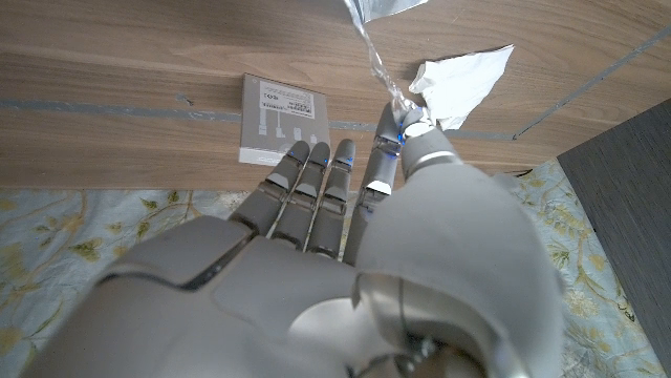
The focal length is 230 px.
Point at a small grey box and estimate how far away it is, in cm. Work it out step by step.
Position in the image: (285, 119)
Endpoints: (242, 118), (327, 123)
Size in pixels = sqrt((327 - 242)^2 + (123 - 118)^2) = 85 px
Actual size ≈ 10.5 cm
Distance = focal length * actual size / size in pixels = 230 * 10.5 / 85 = 28.4 cm
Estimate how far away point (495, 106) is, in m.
0.396
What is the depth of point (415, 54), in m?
0.290
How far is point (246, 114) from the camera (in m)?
0.269
